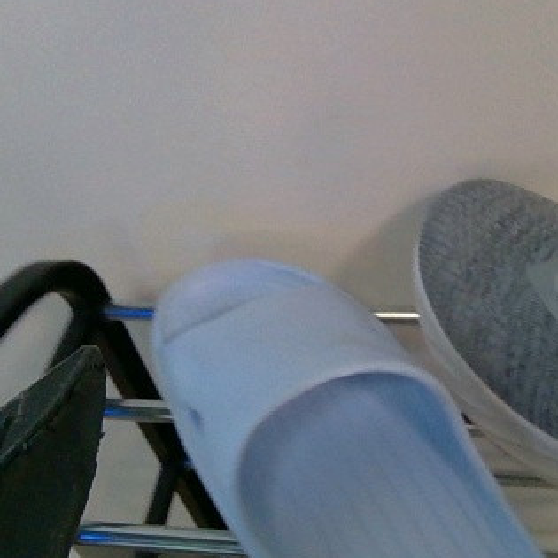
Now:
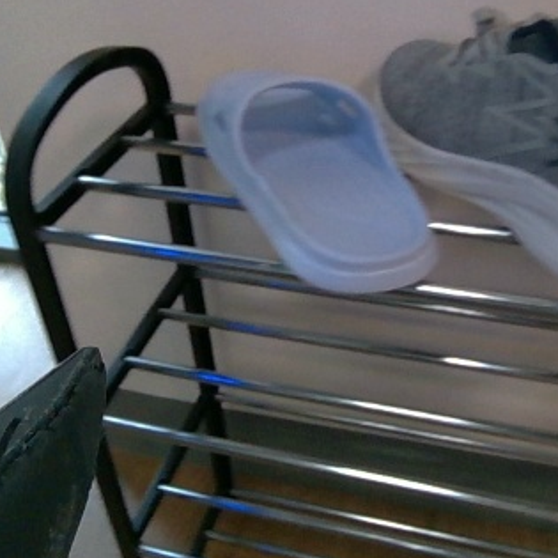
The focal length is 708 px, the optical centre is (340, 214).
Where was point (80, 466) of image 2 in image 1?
on the gripper
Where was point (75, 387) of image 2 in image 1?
on the gripper
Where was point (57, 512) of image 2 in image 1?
on the gripper
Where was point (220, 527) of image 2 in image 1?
out of view
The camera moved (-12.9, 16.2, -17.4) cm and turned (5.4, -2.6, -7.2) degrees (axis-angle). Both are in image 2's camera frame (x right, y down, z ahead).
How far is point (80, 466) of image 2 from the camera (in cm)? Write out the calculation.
In image 1: it moves with the camera, so can't triangulate
Estimated depth ≈ 9.0 cm
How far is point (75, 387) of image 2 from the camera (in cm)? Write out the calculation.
In image 1: it moves with the camera, so can't triangulate
Estimated depth ≈ 8.8 cm
